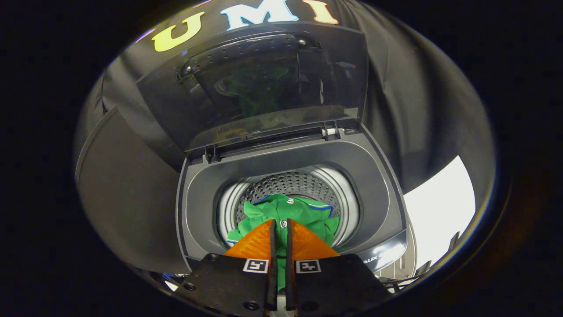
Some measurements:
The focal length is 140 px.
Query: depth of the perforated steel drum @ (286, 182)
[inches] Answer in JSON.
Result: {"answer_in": 11.7}
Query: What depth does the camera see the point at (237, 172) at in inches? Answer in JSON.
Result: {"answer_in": 10.9}
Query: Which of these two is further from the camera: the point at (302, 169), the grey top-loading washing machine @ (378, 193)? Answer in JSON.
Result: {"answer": "point at (302, 169)"}
